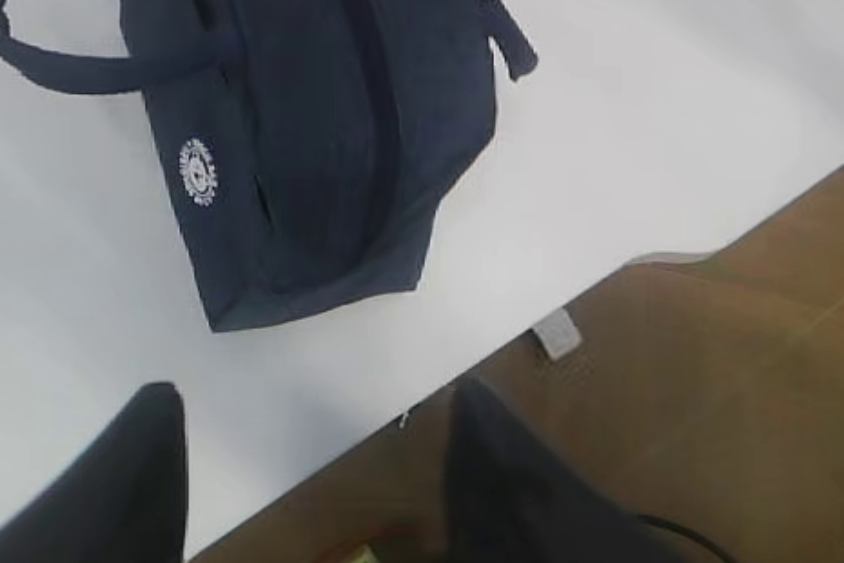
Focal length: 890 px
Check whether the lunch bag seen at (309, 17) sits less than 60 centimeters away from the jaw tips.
Yes
